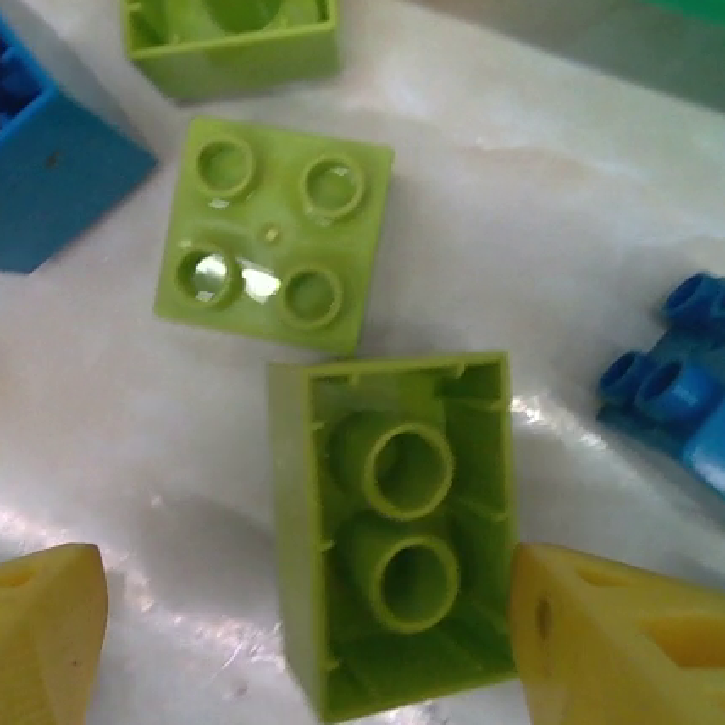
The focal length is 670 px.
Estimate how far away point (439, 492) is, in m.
0.092
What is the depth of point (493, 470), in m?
0.096
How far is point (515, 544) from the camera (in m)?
0.095
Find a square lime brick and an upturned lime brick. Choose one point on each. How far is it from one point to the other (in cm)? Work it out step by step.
Square lime brick: pixel (275, 234), depth ≈ 10.0 cm
Upturned lime brick: pixel (404, 531), depth ≈ 9.4 cm
Difference in the image plane ≈ 4.6 cm
Depth difference = 10.0 - 9.4 = 0.6 cm
Total distance = sqrt(difference in the image plane^2 + depth difference^2) = sqrt(4.6^2 + 0.6^2) = 4.6 cm
